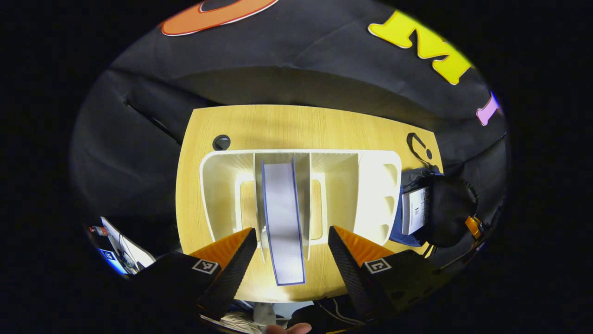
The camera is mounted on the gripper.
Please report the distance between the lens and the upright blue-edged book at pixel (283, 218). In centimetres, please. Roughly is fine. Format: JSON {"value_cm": 15}
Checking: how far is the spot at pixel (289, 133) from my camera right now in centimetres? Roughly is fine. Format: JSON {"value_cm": 43}
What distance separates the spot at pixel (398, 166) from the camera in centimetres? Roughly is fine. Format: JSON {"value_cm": 23}
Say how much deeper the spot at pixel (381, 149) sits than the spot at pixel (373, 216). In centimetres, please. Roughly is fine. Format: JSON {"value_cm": 21}
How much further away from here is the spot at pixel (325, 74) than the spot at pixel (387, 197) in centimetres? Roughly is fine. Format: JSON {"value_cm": 4}
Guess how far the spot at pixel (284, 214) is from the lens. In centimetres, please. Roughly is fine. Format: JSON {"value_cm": 16}
